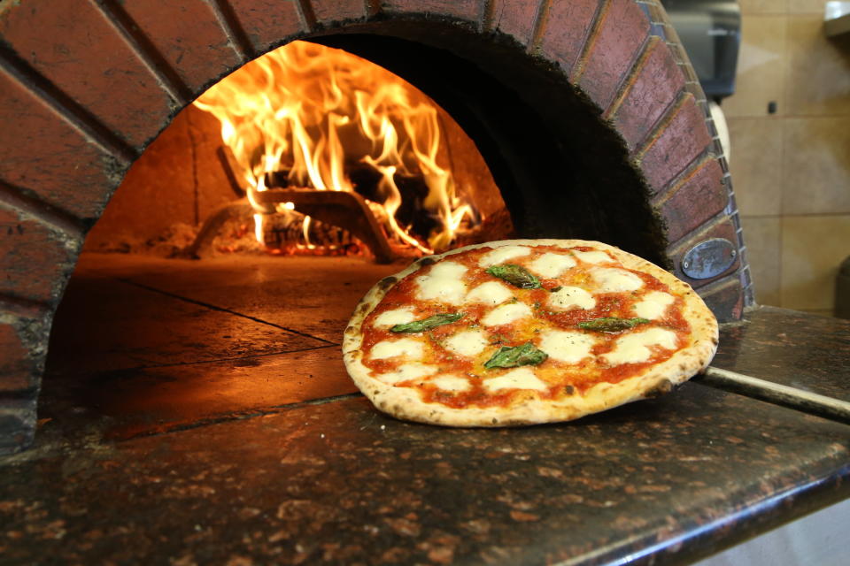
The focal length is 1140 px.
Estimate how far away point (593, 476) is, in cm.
81.8
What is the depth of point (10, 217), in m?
0.846
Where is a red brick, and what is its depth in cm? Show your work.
Pixel: (649, 95)
Opposite edges: (626, 142), (669, 50)
Apparent size = sqrt((669 - 626)^2 + (142 - 50)^2) = 102 px
Actual size: about 10.0 cm
Distance = focal length * actual size / apparent size = 1140 * 10.0 / 102 = 111.8 cm
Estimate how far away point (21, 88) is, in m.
0.842
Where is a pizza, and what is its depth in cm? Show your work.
Pixel: (526, 335)
Opposite edges: (343, 346), (714, 319)
Apparent size = sqrt((714 - 343)^2 + (346 - 319)^2) = 372 px
Actual size: about 30.8 cm
Distance = focal length * actual size / apparent size = 1140 * 30.8 / 372 = 94.4 cm
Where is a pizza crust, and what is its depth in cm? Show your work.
Pixel: (529, 399)
Opposite edges: (351, 372), (717, 340)
Apparent size = sqrt((717 - 351)^2 + (372 - 340)^2) = 367 px
Actual size: about 28.4 cm
Distance = focal length * actual size / apparent size = 1140 * 28.4 / 367 = 88.2 cm
